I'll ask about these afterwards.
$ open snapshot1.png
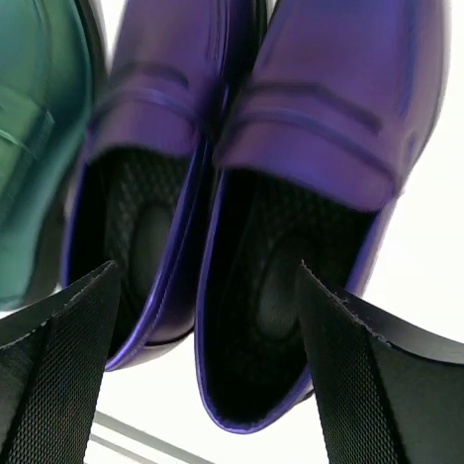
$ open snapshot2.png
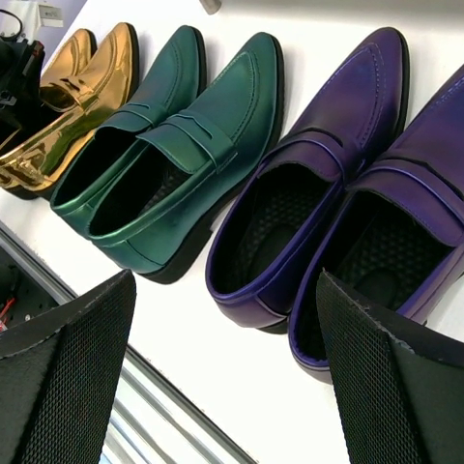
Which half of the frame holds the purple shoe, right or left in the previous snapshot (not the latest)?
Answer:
right
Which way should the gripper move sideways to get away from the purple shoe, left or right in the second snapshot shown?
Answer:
left
